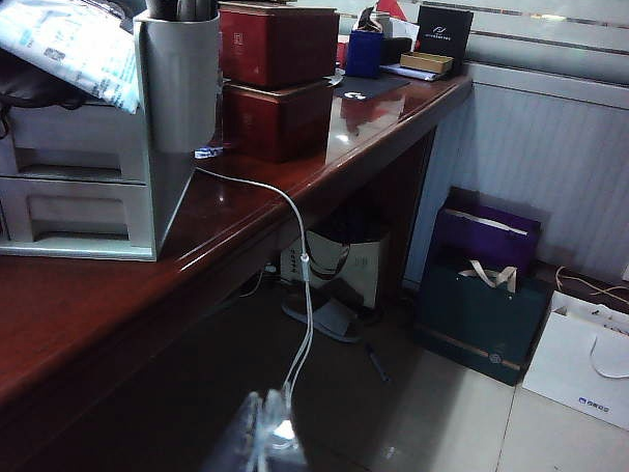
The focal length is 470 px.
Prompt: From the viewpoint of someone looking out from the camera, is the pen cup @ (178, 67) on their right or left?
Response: Left

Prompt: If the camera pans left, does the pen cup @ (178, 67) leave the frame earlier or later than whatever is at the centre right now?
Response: Later

